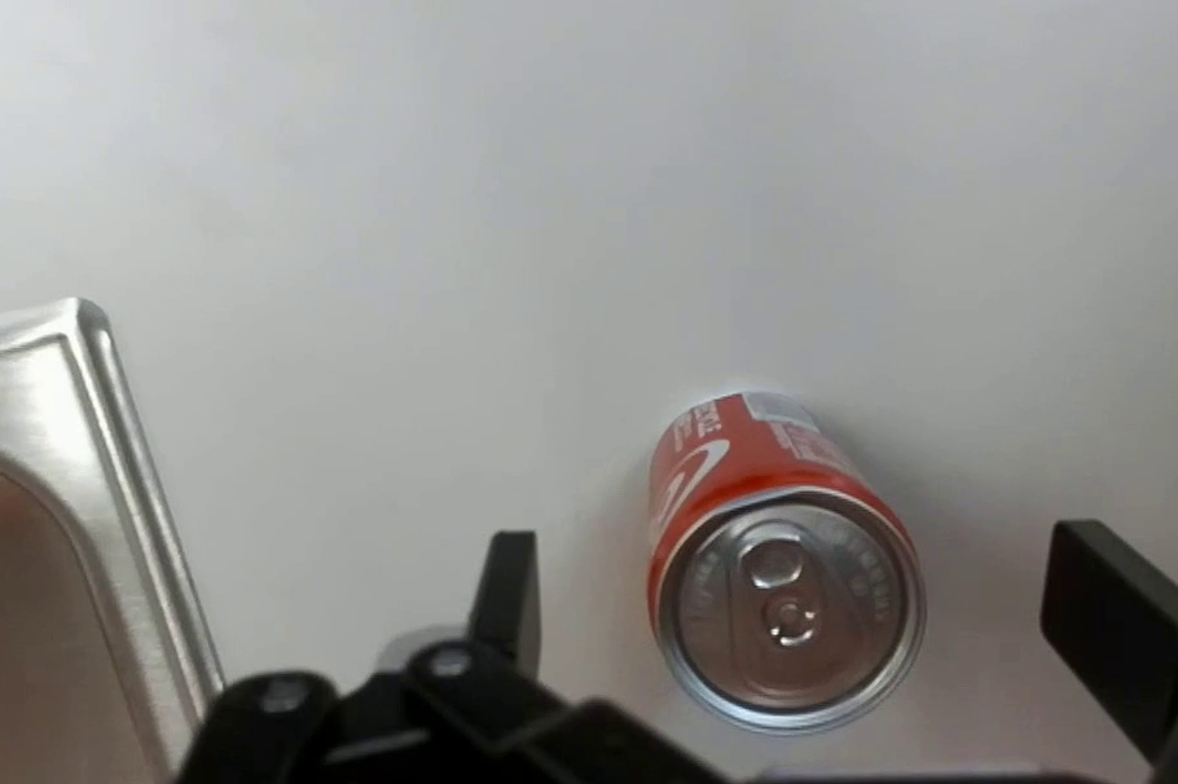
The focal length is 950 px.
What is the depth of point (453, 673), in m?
0.114
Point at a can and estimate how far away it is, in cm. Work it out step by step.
Position in the image: (787, 573)
Endpoints: (650, 561), (918, 561)
Size in the image = 918 - 650 = 268 px
True size ≈ 5.4 cm
Distance from the camera = focal length × true size / size in the image = 950 × 5.4 / 268 = 19.1 cm
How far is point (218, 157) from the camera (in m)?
0.278
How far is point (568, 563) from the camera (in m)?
0.302
